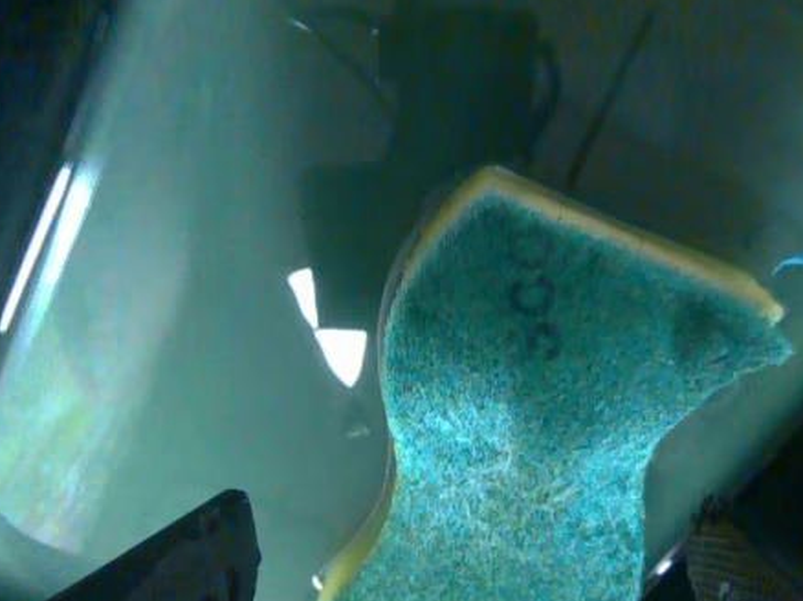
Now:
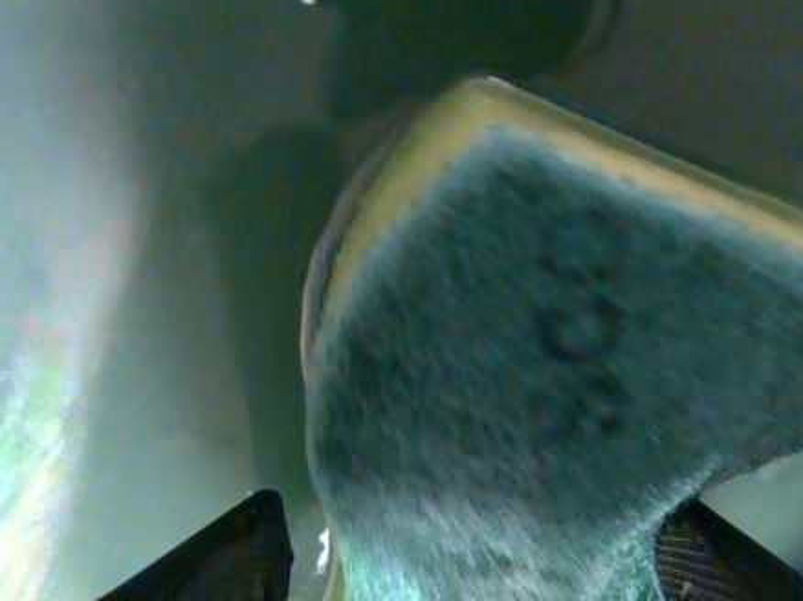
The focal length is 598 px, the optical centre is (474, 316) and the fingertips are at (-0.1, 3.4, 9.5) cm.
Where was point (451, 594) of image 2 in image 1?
[461, 478]
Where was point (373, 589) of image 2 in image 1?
[414, 477]
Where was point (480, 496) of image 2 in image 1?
[480, 402]
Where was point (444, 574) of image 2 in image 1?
[458, 462]
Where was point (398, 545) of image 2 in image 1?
[431, 440]
